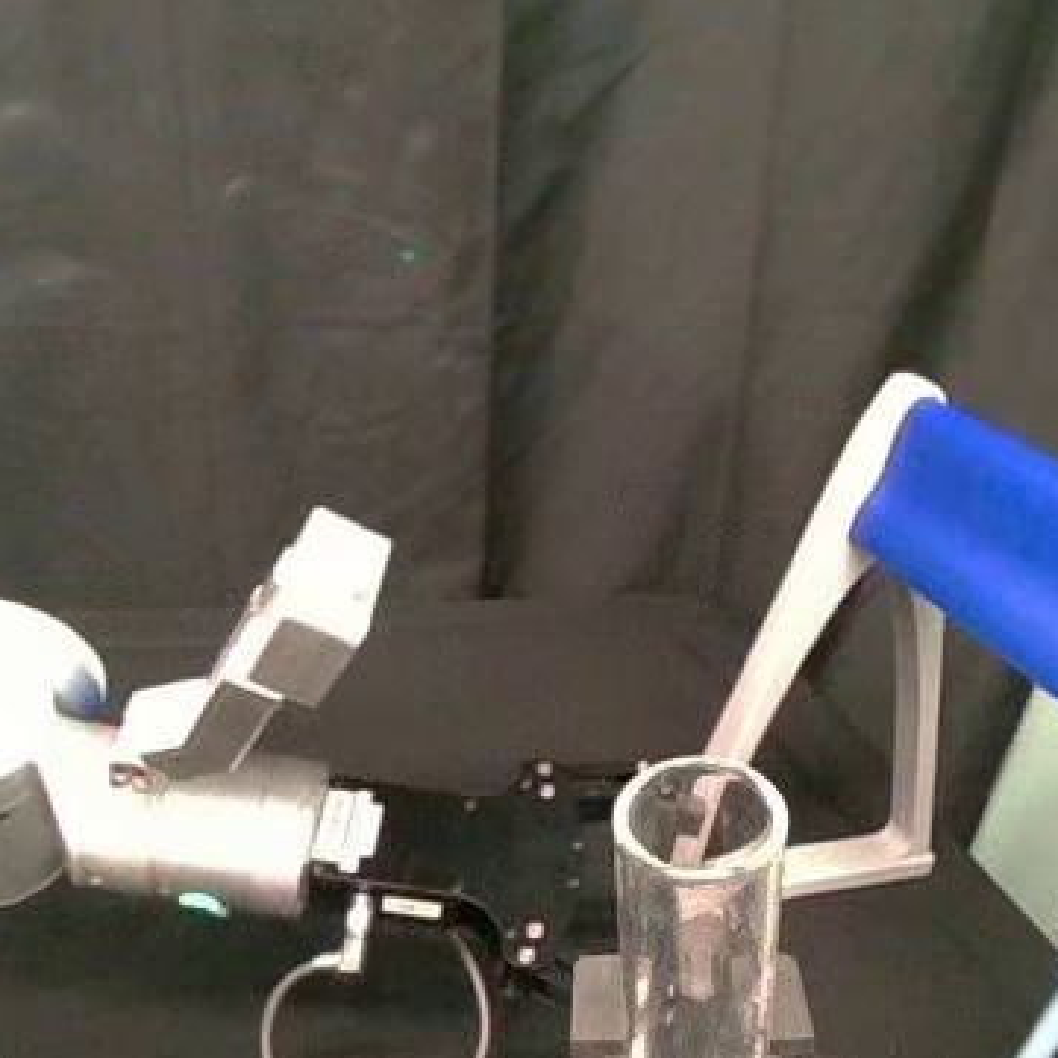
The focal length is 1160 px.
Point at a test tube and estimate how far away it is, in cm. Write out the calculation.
Pixel: (697, 821)
Edges: (627, 993), (771, 993)
Span in the image = 771 − 627 = 144 px
Actual span ≈ 1.9 cm
Depth = focal length × actual span / span in the image = 1160 × 1.9 / 144 = 15.3 cm
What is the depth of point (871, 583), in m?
0.98
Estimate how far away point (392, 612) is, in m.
0.84
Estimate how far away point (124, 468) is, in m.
0.78
